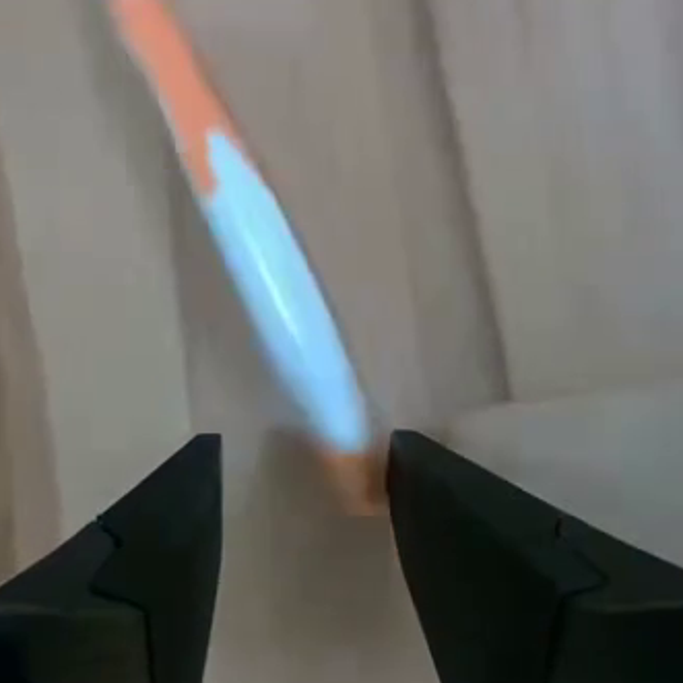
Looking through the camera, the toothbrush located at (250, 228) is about 126 mm away.
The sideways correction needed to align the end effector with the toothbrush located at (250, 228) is 11 mm to the left.
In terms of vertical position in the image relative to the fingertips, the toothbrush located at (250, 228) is further up.
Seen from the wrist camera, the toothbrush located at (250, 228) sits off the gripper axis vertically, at 33 mm up.
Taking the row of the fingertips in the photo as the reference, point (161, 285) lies above it.
